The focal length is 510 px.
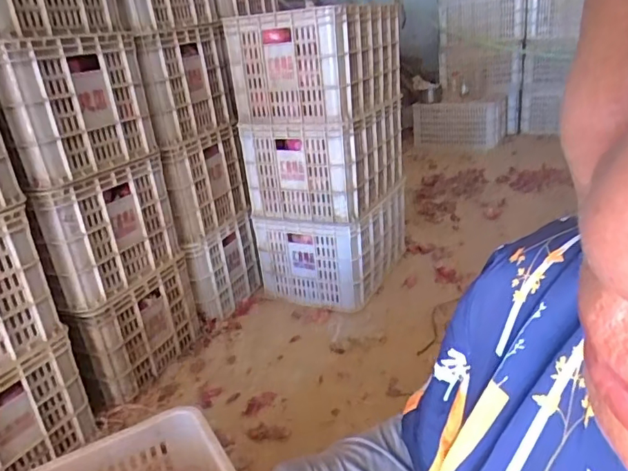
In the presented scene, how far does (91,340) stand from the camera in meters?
1.186

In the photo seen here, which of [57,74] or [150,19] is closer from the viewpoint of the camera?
[57,74]

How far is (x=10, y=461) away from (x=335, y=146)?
0.997m

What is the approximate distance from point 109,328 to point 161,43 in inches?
28.64

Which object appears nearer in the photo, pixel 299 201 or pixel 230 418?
pixel 230 418

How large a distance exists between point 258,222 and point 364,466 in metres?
1.158

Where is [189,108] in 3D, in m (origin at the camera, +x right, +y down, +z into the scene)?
(-0.337, -0.345, 1.388)

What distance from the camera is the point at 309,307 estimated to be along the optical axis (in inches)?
60.70

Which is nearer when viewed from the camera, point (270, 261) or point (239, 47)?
point (239, 47)

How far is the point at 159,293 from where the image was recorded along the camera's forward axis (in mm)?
1324

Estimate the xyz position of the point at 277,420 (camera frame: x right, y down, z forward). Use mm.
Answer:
(-84, 421, 1169)

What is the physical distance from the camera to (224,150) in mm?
1522

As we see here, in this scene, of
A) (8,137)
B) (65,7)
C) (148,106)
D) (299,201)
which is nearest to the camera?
(8,137)

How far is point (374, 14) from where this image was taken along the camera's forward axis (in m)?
1.366

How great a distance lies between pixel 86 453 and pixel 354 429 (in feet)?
1.948

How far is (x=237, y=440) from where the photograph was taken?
1116 mm

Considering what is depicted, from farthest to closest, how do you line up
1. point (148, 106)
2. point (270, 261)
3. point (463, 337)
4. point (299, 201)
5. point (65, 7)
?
1. point (270, 261)
2. point (299, 201)
3. point (148, 106)
4. point (65, 7)
5. point (463, 337)

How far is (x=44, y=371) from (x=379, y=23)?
3.889ft

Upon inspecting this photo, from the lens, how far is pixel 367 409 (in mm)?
1182

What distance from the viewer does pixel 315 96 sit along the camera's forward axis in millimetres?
1290

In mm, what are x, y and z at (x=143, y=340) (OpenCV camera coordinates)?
(-428, 265, 1291)

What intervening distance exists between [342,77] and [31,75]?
2.285ft

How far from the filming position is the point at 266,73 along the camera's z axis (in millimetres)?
1329
